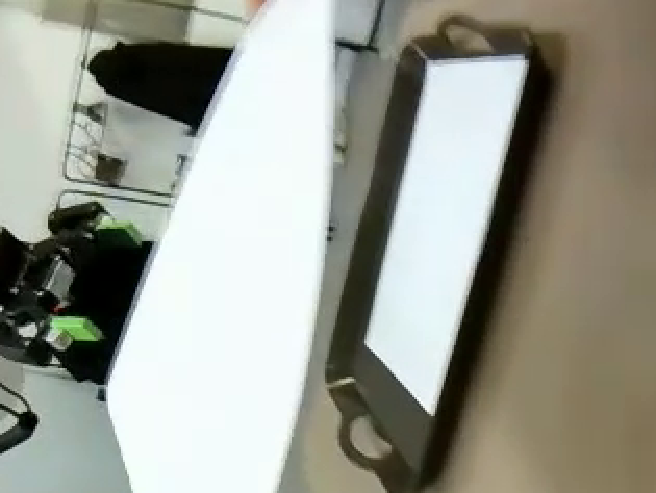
Prompt: Guess how far the spot at pixel (494, 298) is from the lens.
Response: 21.7 in.

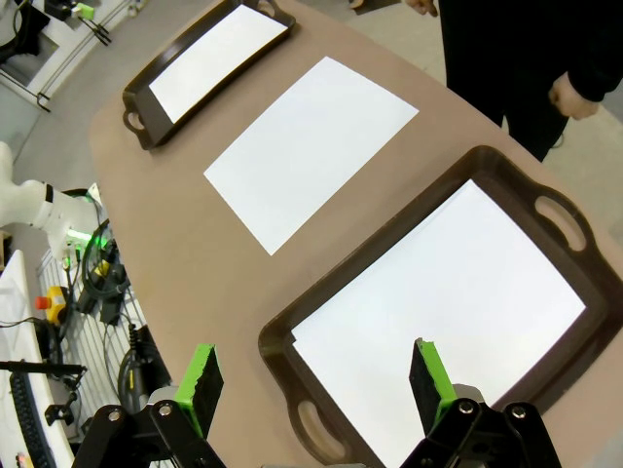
Prompt: Guess how far the spot at pixel (74, 97) is from the lens.
Response: 106.2 in.

